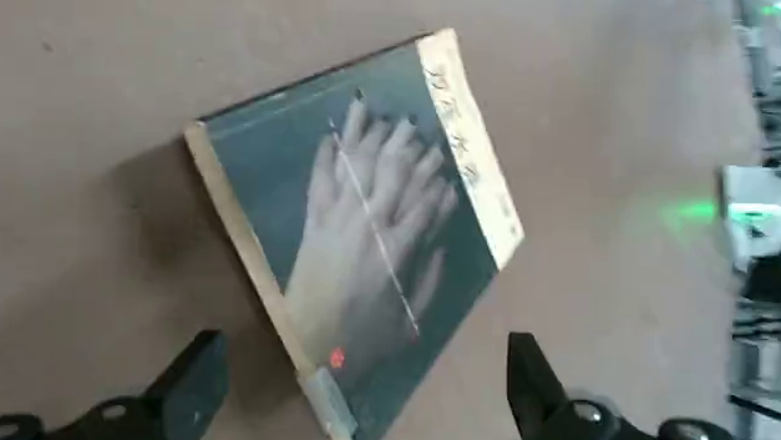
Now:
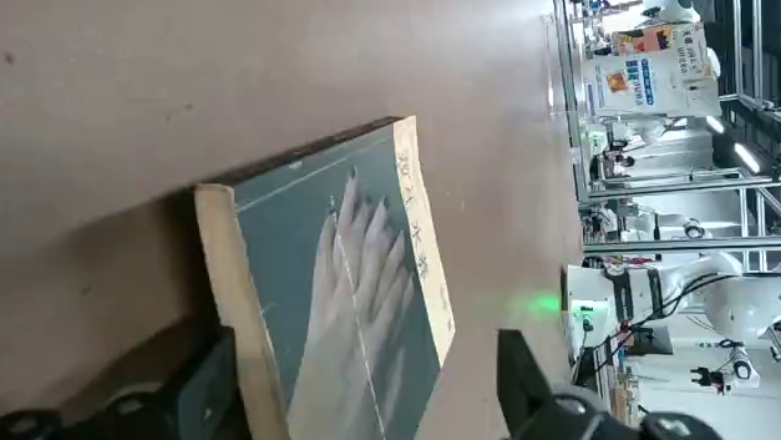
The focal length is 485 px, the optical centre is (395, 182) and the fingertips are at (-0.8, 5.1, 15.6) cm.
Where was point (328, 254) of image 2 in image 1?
[328, 168]
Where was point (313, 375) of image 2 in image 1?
[314, 268]
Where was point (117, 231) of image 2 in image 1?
[146, 165]
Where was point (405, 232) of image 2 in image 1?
[442, 144]
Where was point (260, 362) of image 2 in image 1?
[254, 257]
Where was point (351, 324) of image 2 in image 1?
[364, 228]
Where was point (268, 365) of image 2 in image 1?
[260, 259]
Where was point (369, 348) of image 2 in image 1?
[391, 247]
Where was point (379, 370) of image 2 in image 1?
[406, 267]
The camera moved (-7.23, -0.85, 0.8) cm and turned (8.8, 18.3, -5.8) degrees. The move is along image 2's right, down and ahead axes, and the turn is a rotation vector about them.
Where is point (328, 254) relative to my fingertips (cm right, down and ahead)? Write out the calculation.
In image 1: (328, 168)
Lens distortion: small
Without the rotation = (328, 168) rotated by (-8.8, -18.3, 5.8) degrees = (154, 230)
Shift in x = 154 - 328 = -174 px
Pixels from centre = 154 - 395 = -241 px
Depth = (focal length * move right - pixels from centre * move ahead) / shift = (485 * (-7.23) - (-241) * 0.8) / (-174) = (-3506.55 - (-192.8)) / (-174) = -3313.75 / (-174) = 19.0 cm
Right of the camera = (x - centre x) * depth / focal length = (328 - 395) * 19.0 / 485 = -2.6 cm
Down from the camera = (y - centre y) * depth / focal length = (254 - 182) * 19.0 / 485 = 2.8 cm
From the fingertips = (right, down, depth) - fingertips = (-2.6, 2.8, 19.0) - (-0.8, 5.1, 15.6) = (-1.8, -2.3, 3.4) cm
Between the fingers? no
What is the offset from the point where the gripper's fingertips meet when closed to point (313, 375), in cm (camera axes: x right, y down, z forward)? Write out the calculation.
In image 1: (314, 268)
Lens distortion: small
Without the rotation = (314, 268) rotated by (-8.8, -18.3, 5.8) degrees = (117, 345)
Shift in x = 117 - 313 = -196 px
Pixels from centre = 117 - 395 = -278 px
Depth = (focal length * move right - pixels from centre * move ahead) / shift = (485 * (-7.23) - (-278) * 0.8) / (-196) = (-3506.55 - (-222.4)) / (-196) = -3284.15 / (-196) = 16.8 cm
Right of the camera = (x - centre x) * depth / focal length = (313 - 395) * 16.8 / 485 = -2.8 cm
Down from the camera = (y - centre y) * depth / focal length = (375 - 182) * 16.8 / 485 = 6.7 cm
From the fingertips = (right, down, depth) - fingertips = (-2.8, 6.7, 16.8) - (-0.8, 5.1, 15.6) = (-2.0, 1.6, 1.2) cm
Between the fingers? maybe
